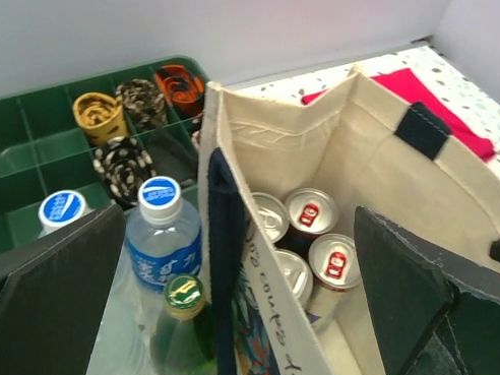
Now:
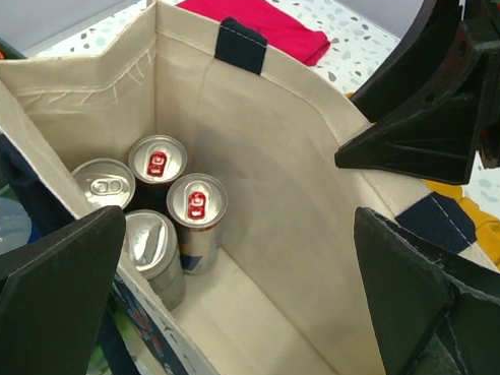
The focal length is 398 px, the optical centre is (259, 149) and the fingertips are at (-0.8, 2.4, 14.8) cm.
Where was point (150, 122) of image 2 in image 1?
[311, 176]
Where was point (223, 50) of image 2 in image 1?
[404, 129]
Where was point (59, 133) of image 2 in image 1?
[244, 161]
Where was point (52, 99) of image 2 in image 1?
[252, 131]
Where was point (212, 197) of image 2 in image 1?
[351, 263]
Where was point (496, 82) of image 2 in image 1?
out of view
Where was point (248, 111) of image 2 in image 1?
[409, 192]
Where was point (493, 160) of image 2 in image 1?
out of view
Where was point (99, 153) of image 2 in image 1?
[265, 189]
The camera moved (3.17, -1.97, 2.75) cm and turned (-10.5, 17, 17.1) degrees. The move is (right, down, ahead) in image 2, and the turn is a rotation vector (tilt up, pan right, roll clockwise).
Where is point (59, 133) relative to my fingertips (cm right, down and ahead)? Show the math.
Same point in image 1: (244, 161)
Lens distortion: small
Corrected for the turn = (244, 161) rotated by (10.5, -17, -17.1) degrees = (115, 109)
Shift in x = 115 − 59 = 56 px
Pixels from centre = 115 − 259 = -144 px
Depth = (focal length × move right − pixels from centre × move ahead) / shift = (398 × 3.17 − (-144) × 2.75) / 56 = (1261.66 − (-396)) / 56 = 1657.66 / 56 = 29.6 cm
Right of the camera = (x − centre x) × depth / focal length = (59 − 259) × 29.6 / 398 = -14.9 cm
Down from the camera = (y − centre y) × depth / focal length = (133 − 149) × 29.6 / 398 = -1.2 cm
Offset = (right, down, depth) − fingertips = (-14.9, -1.2, 29.6) − (-0.8, 2.4, 14.8) = (-14.1, -3.6, 14.8) cm
Between the fingers? no
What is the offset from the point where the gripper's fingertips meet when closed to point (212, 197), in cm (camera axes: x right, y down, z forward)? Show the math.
Same point in image 1: (351, 263)
Lens distortion: small
Corrected for the turn = (351, 263) rotated by (10.5, -17, -17.1) degrees = (249, 173)
Shift in x = 249 − 212 = 37 px
Pixels from centre = 249 − 259 = -10 px
Depth = (focal length × move right − pixels from centre × move ahead) / shift = (398 × 3.17 − (-10) × 2.75) / 37 = (1261.66 − (-27.5)) / 37 = 1289.16 / 37 = 34.8 cm
Right of the camera = (x − centre x) × depth / focal length = (212 − 259) × 34.8 / 398 = -4.1 cm
Down from the camera = (y − centre y) × depth / focal length = (197 − 149) × 34.8 / 398 = 4.2 cm
Offset = (right, down, depth) − fingertips = (-4.1, 4.2, 34.8) − (-0.8, 2.4, 14.8) = (-3.3, 1.8, 20.0) cm
Between the fingers? no
